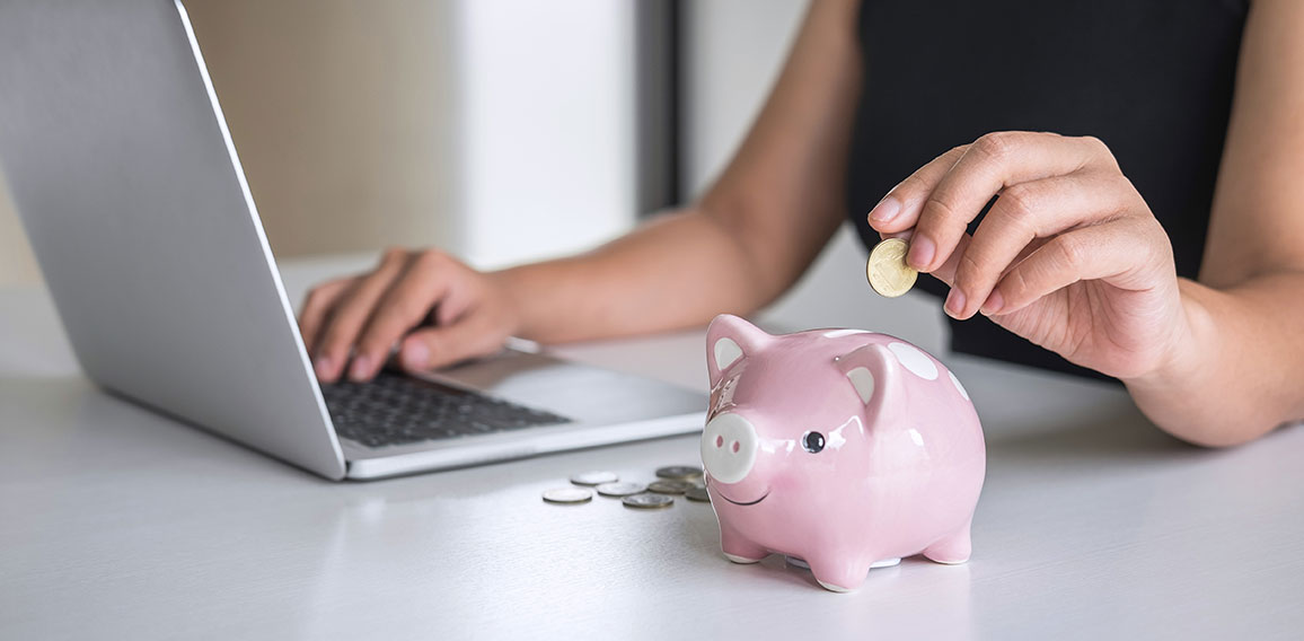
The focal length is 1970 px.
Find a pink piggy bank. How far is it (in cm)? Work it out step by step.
Pixel: (837, 450)
Edges: (712, 396), (972, 510)
Size in pixels = √((972 − 712)² + (510 − 396)²) = 284 px
Actual size ≈ 10.4 cm
Depth = focal length × actual size / size in pixels = 1970 × 10.4 / 284 = 72.1 cm
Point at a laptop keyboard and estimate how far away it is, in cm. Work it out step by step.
Pixel: (421, 413)
Edges: (327, 407), (570, 421)
Size in pixels = √((570 − 327)² + (421 − 407)²) = 243 px
Actual size ≈ 11.8 cm
Depth = focal length × actual size / size in pixels = 1970 × 11.8 / 243 = 95.7 cm
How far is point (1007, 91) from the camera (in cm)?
123.5
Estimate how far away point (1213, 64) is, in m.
1.10
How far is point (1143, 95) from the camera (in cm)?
114.1
